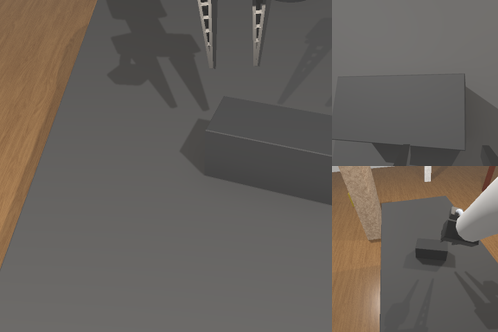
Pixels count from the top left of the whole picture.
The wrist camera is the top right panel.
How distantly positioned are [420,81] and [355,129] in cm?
8.3

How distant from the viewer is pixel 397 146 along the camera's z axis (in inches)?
8.80

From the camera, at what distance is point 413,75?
166 mm

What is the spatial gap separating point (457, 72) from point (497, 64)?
5.1cm

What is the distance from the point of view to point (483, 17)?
22.4 centimetres

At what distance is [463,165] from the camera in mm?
194

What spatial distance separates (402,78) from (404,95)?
18 millimetres

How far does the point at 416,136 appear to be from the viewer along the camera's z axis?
0.500 feet

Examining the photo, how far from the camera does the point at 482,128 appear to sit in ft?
0.64

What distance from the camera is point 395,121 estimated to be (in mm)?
162

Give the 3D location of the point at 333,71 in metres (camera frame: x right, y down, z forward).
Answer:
(-0.134, -0.019, 0.282)

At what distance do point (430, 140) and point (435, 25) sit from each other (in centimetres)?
16.8

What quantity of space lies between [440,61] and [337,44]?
0.18 meters

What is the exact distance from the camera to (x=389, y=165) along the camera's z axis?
22.1cm

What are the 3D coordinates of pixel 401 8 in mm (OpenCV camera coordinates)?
(-22, -121, 268)

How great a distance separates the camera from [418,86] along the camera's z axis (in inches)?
6.37

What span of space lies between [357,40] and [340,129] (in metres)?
0.16

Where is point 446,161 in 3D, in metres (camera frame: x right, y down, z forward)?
(0.039, 0.097, 0.201)
